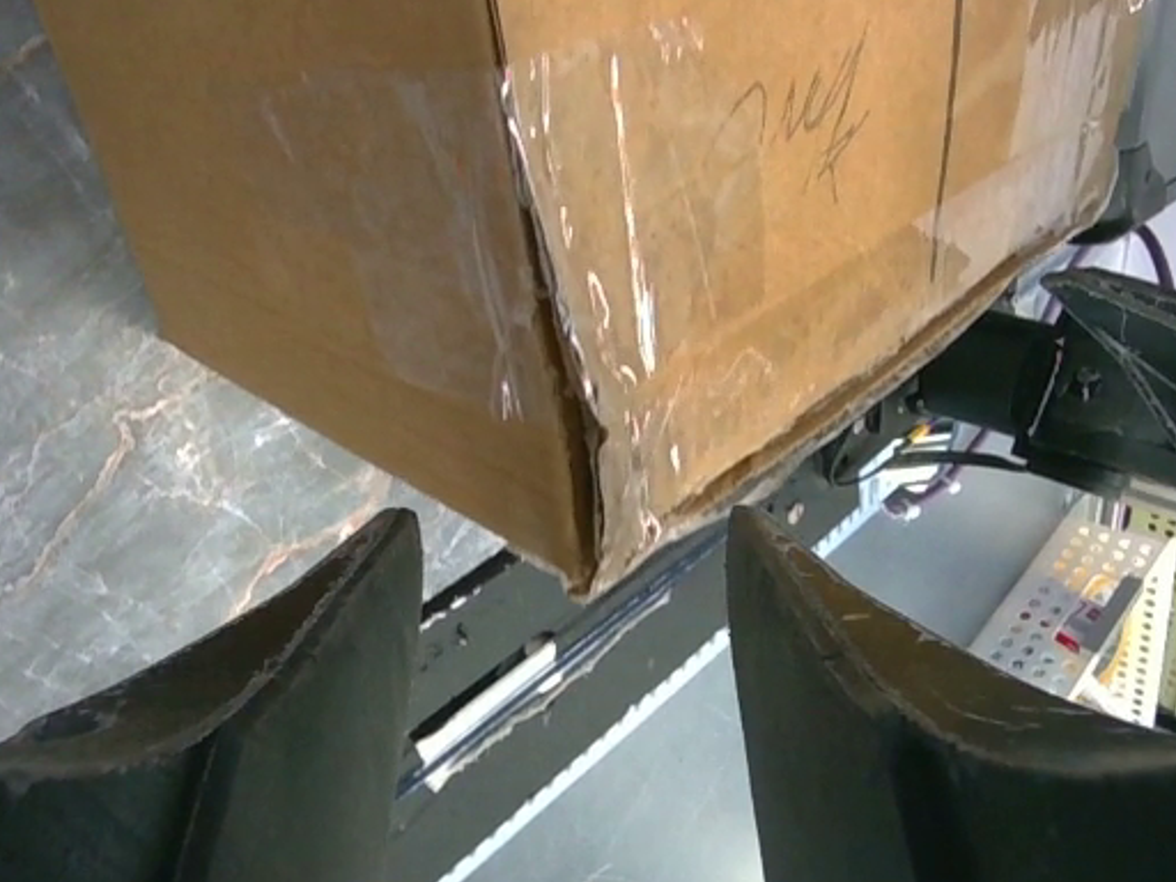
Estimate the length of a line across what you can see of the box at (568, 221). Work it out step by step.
Physical size ≈ 23.4 cm
Edges: (122, 221), (1087, 221)
Size in pixels = 1087 - 122 = 965 px
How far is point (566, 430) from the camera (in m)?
0.139
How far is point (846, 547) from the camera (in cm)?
56.2
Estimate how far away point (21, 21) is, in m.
0.216
